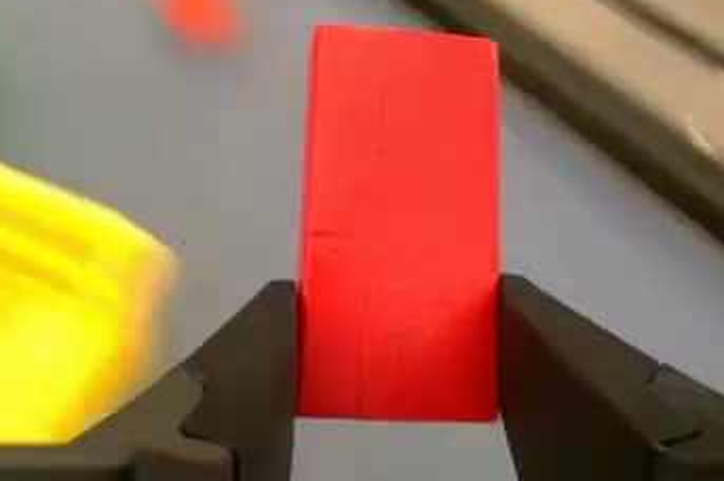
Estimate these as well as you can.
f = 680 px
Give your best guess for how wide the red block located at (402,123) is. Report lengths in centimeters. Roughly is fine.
3 centimetres
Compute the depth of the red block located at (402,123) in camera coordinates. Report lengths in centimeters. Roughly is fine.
10 centimetres
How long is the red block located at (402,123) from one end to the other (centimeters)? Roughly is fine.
6 centimetres
